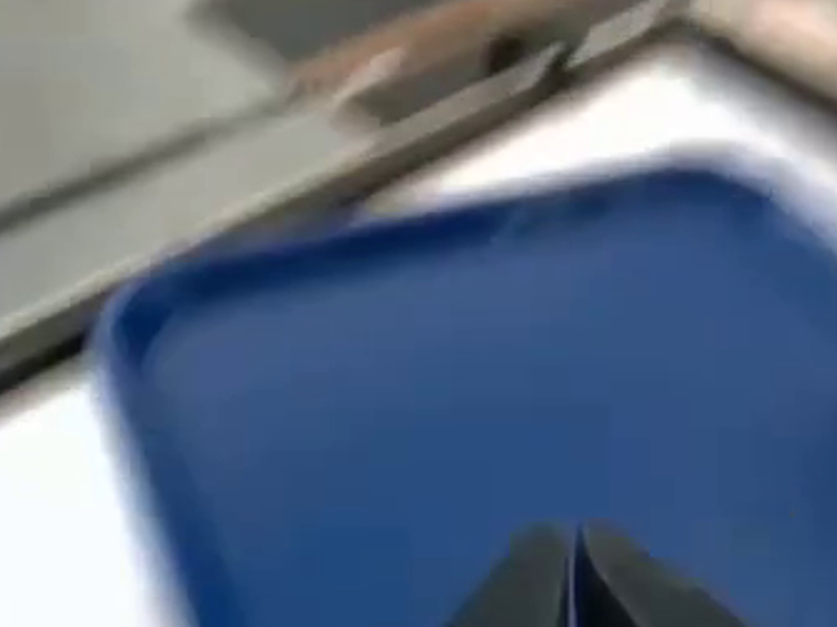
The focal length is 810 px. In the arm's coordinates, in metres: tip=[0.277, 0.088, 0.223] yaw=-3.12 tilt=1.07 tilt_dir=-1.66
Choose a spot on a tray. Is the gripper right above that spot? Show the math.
Tray: pixel (603, 348)
Going straight down, the gripper lands: below the image
Gap right in the image ≈ 0.093 m
Gap up in the image ≈ 0.271 m
Image right, in the arm's axes = (cos(yaw), sin(yaw)) = (cos(-3.12), sin(-3.12)) = (-1.000, -0.022)
Image up, in the arm's axes = (-sin(yaw), cos(yaw)) = (0.022, -1.000)
Move = gap right × image right + gap up × image up = 0.093 × (-1.000, -0.022) + 0.271 × (0.022, -1.000) = (-0.087, -0.273) m
New position = tip + move = (0.277, 0.088) + (-0.087, -0.273) = (0.190, -0.185) m
Length of the move = √((-0.087)² + (-0.273)²) = 0.287 m
Lined up (within 0.02 m)? 0.287 ≥ 0.02, so no
